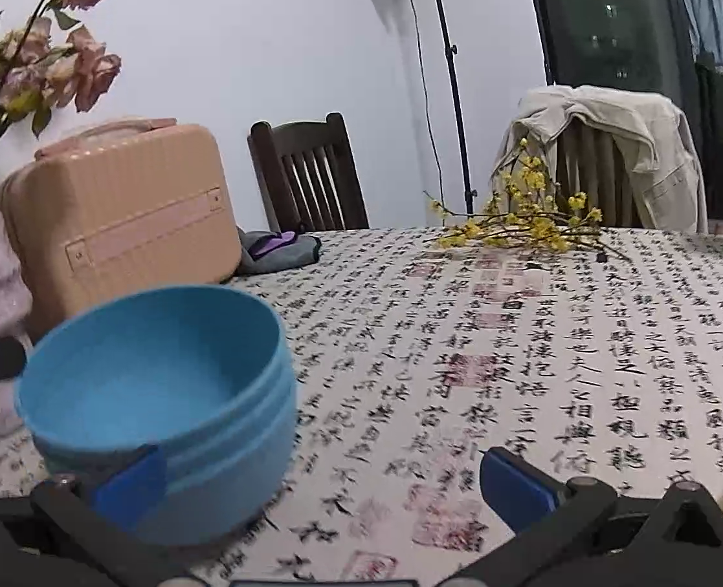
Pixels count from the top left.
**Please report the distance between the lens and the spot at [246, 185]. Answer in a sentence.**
The range from the camera to the spot at [246, 185] is 0.994 m.

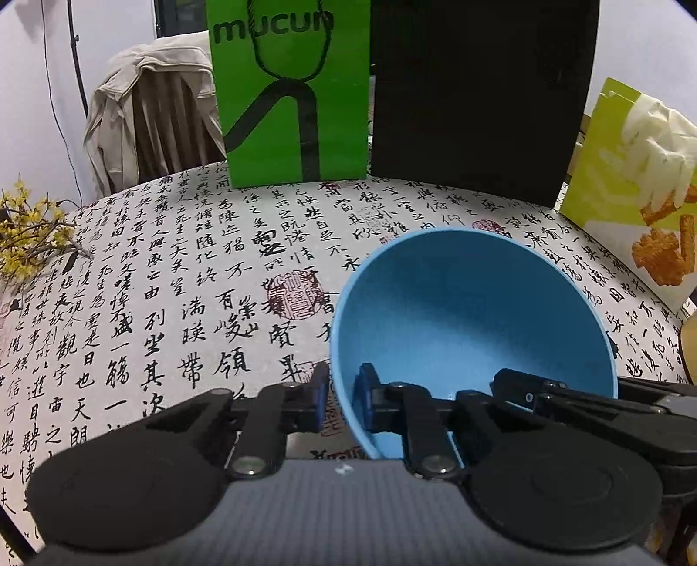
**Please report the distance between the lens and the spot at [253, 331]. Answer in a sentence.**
The range from the camera to the spot at [253, 331] is 0.232 m.

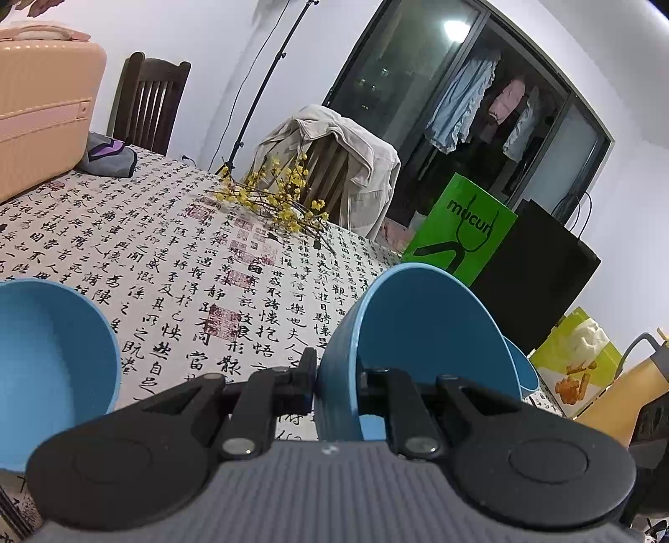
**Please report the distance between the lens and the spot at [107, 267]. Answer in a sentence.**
The range from the camera to the spot at [107, 267] is 0.307 m.

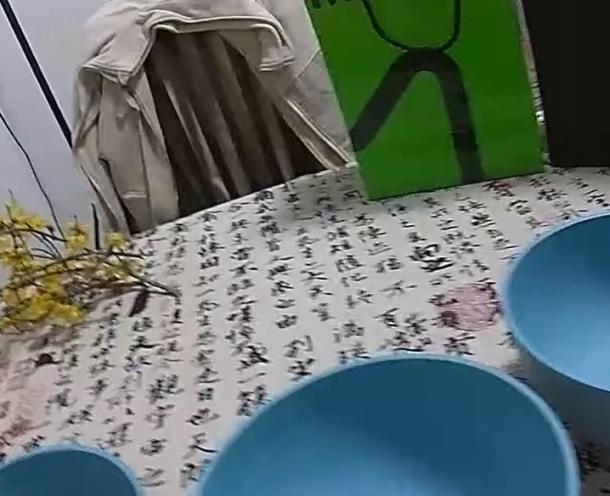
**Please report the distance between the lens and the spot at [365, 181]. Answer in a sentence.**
The range from the camera to the spot at [365, 181] is 0.596 m.

